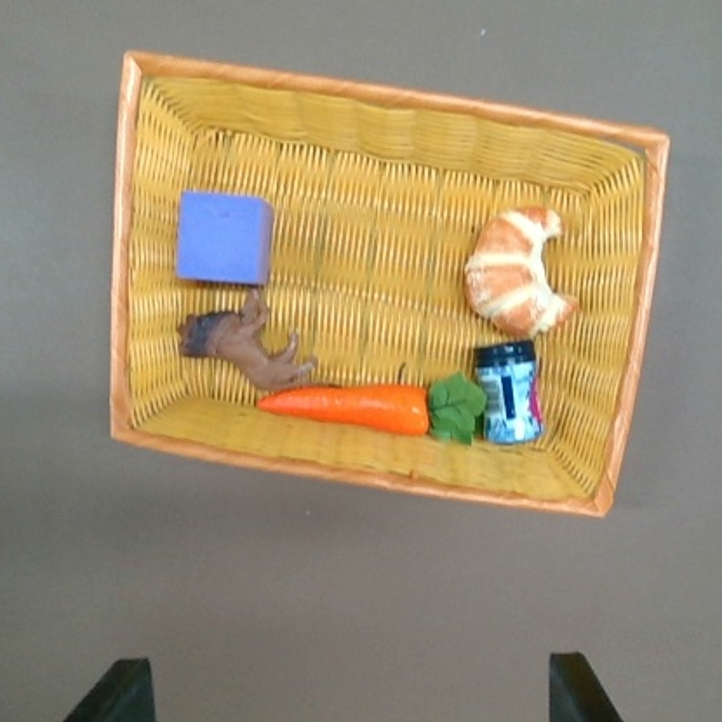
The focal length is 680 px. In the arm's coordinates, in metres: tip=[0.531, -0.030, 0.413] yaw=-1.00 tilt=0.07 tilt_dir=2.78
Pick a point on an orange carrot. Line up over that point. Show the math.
Orange carrot: pixel (392, 407)
Spot straight below the gripper: (407, 420)
Error right in the image ≈ -0.012 m
Error up in the image ≈ 0.010 m
Image right, in the arm's axes = (cos(yaw), sin(yaw)) = (cos(-1.00), sin(-1.00)) = (0.540, -0.841)
Image up, in the arm's axes = (-sin(yaw), cos(yaw)) = (0.841, 0.540)
Move = error right × image right + error up × image up = -0.012 × (0.540, -0.841) + 0.010 × (0.841, 0.540) = (0.002, 0.015) m
Goal = tip + move = (0.531, -0.030) + (0.002, 0.015) = (0.533, -0.015) m
Length of the move = √(0.002² + 0.015²) = 0.015 m
Lined up already (within 0.02 m)? 0.015 < 0.02, so yes
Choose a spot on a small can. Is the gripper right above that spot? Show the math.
Small can: pixel (505, 366)
Spot straight below the gripper: (407, 420)
Error right in the image ≈ 0.076 m
Error up in the image ≈ 0.044 m
Image right, in the arm's axes = (cos(yaw), sin(yaw)) = (cos(-1.00), sin(-1.00)) = (0.540, -0.841)
Image up, in the arm's axes = (-sin(yaw), cos(yaw)) = (0.841, 0.540)
Move = error right × image right + error up × image up = 0.076 × (0.540, -0.841) + 0.044 × (0.841, 0.540) = (0.078, -0.040) m
Goal = tip + move = (0.531, -0.030) + (0.078, -0.040) = (0.609, -0.070) m
Length of the move = √(0.078² + (-0.040)²) = 0.088 m
Lined up (within 0.02 m)? 0.088 ≥ 0.02, so no
